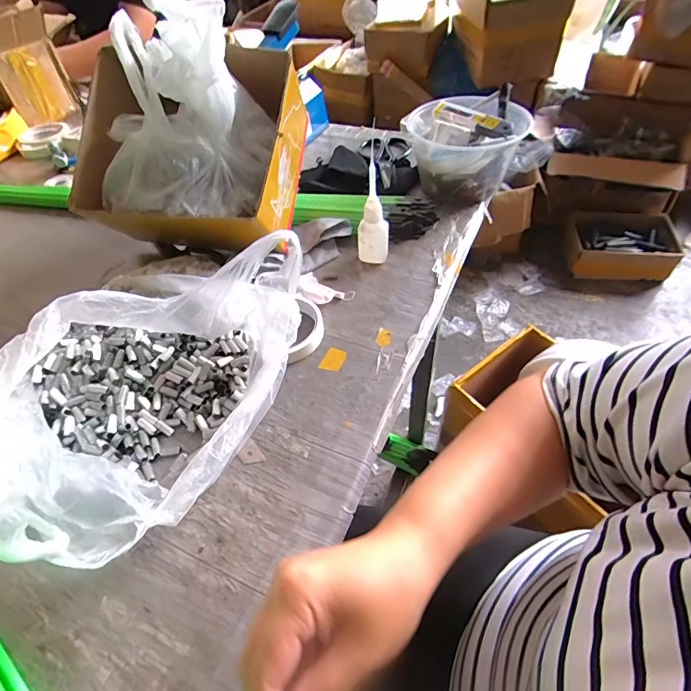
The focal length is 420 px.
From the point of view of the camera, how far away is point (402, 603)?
0.715 ft

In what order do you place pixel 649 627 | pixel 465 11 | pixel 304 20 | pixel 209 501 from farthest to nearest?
pixel 304 20 → pixel 465 11 → pixel 209 501 → pixel 649 627

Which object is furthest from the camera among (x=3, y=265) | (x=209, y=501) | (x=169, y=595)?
(x=3, y=265)

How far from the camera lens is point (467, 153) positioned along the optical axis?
516 millimetres

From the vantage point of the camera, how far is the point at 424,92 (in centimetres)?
142.0

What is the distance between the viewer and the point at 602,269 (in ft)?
4.344

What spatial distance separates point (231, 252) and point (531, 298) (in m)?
1.101

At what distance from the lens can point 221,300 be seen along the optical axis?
429 millimetres

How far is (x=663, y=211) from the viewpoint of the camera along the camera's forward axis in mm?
1308

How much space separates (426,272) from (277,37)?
0.435 meters

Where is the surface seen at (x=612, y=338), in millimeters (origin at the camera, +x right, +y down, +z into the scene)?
(783, -22, 1244)

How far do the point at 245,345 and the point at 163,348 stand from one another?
7.9 centimetres

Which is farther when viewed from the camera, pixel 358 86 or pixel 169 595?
pixel 358 86

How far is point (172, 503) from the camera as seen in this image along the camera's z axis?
31.9 centimetres

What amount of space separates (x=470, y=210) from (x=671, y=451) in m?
0.431

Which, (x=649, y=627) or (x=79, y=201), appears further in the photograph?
(x=79, y=201)

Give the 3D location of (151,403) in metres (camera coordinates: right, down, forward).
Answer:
(-0.184, 0.055, 0.402)

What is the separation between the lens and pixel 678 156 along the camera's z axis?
1.285 metres

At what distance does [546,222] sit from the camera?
1.354m

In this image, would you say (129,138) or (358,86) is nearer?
(129,138)

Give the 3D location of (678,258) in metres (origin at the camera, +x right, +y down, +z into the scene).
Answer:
(1.010, -0.262, 1.286)

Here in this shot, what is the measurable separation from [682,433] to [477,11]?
1.369m

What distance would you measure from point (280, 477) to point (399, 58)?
5.203ft
